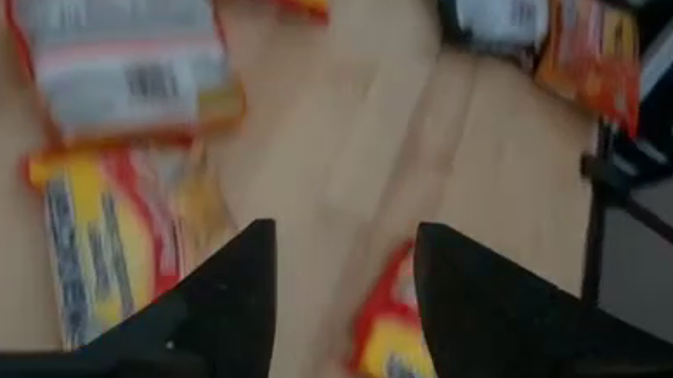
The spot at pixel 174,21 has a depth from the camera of 0.355 m.
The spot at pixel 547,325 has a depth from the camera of 0.068 m.
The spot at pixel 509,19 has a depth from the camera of 0.520 m.
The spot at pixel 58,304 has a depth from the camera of 0.300 m.
